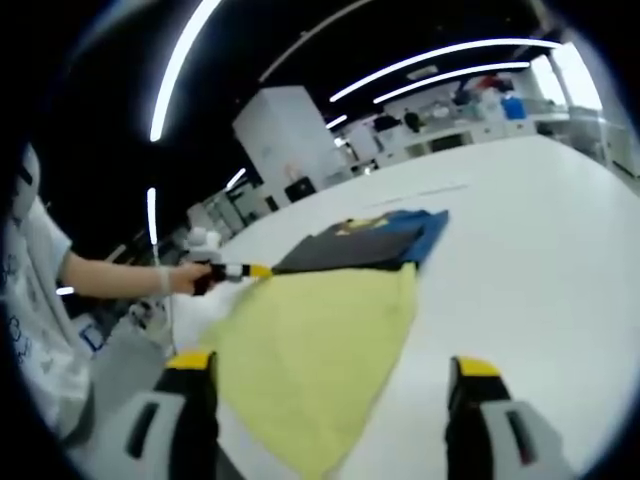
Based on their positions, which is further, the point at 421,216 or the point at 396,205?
the point at 396,205

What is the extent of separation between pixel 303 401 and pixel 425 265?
0.206 metres

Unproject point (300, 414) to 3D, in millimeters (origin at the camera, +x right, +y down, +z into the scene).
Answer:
(-25, 136, 144)

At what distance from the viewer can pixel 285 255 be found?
555mm

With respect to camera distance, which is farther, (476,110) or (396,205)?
(476,110)

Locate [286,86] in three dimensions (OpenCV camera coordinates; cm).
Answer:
(-71.3, -284.9, 254.8)

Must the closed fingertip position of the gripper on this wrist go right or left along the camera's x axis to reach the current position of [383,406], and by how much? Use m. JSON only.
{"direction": "right", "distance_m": 0.029}

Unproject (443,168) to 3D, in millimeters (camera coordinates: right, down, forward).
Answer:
(373, -294, 568)

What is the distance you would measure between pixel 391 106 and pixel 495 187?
23.096 ft

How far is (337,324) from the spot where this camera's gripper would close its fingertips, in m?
0.102

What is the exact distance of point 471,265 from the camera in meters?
0.198

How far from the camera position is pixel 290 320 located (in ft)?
0.914

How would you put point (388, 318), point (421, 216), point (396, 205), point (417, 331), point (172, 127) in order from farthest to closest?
1. point (172, 127)
2. point (396, 205)
3. point (421, 216)
4. point (388, 318)
5. point (417, 331)

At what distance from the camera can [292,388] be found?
0.175 m

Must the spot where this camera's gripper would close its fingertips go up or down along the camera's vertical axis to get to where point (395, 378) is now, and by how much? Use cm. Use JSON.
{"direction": "down", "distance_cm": 4.0}

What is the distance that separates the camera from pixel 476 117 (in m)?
3.548

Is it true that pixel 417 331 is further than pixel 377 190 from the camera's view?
No

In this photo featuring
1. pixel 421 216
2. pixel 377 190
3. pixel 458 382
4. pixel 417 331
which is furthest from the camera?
pixel 377 190

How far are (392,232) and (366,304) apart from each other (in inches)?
6.16

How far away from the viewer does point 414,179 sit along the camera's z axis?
0.603 m

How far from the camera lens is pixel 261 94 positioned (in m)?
2.299

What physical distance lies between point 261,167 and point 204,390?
3.629m

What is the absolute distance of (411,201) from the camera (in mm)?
455

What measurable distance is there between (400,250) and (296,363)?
0.193 metres

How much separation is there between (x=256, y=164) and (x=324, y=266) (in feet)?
11.373

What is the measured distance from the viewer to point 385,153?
7.139ft

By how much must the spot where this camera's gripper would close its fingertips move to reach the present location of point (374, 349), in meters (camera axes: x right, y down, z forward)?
(0.030, 0.028, 0.048)
